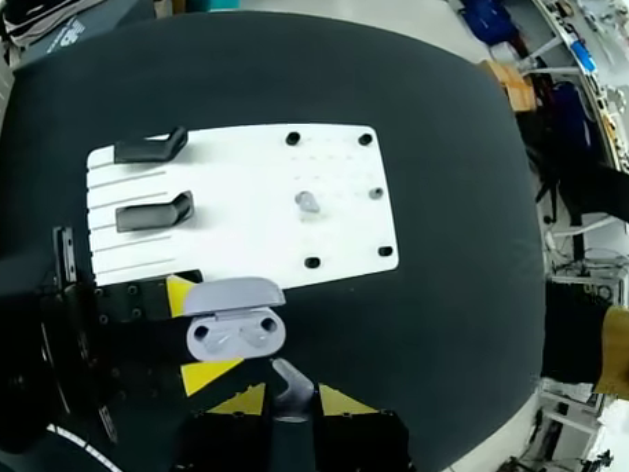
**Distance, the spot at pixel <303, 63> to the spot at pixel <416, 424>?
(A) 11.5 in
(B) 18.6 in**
B

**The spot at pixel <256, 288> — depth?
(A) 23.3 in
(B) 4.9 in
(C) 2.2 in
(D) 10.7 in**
B

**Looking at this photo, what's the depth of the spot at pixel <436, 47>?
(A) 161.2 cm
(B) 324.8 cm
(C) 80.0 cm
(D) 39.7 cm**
D

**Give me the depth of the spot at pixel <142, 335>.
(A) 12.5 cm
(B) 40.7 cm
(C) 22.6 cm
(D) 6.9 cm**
A

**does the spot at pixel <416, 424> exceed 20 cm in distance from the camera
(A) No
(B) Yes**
B

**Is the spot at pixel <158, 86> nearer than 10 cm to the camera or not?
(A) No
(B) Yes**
A

